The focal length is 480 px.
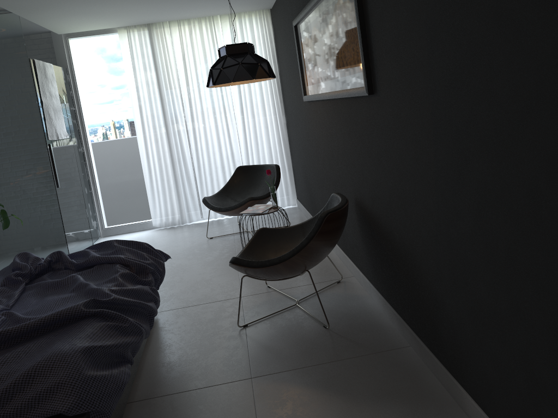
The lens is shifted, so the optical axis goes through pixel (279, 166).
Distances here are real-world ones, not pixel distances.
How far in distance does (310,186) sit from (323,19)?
81.7 inches

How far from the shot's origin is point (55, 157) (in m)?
4.86

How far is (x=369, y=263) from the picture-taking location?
3157 mm

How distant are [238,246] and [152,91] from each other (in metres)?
2.32

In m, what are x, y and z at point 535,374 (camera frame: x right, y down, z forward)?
(0.77, 0.63, 1.45)

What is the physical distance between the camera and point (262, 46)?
19.5 ft

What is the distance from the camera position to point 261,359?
2.62 m

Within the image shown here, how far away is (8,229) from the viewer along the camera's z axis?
4725 millimetres

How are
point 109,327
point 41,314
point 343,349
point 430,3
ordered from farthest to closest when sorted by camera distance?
point 343,349, point 41,314, point 109,327, point 430,3

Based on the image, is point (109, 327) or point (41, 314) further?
point (41, 314)

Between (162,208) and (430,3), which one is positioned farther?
(162,208)

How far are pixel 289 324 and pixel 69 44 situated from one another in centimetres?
447

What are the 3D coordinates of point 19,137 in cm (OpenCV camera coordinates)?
(-250, -27, 464)

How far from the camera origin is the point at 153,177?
5.98 m

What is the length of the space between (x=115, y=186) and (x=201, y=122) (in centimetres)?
135

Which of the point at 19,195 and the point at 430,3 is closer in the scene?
the point at 430,3

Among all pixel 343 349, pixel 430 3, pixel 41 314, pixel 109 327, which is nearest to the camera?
pixel 430 3

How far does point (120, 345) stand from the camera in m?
2.07

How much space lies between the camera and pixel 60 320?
2149mm

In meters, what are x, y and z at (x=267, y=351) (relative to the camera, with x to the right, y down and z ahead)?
(-0.07, 1.04, 2.70)

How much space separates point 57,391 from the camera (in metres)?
1.78

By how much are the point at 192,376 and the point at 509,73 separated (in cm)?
213

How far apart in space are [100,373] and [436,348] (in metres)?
1.46
